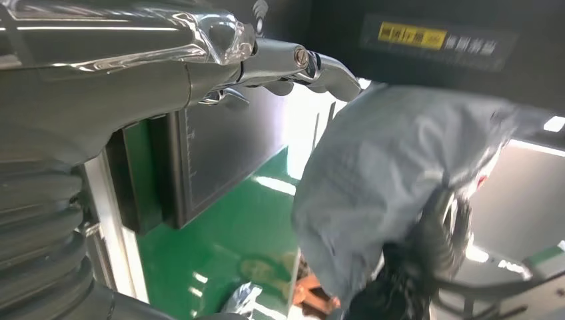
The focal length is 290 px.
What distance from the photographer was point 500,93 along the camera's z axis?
14.81 inches

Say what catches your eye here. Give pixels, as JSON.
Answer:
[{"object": "package", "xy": [399, 187]}]

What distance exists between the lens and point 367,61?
17.03 inches
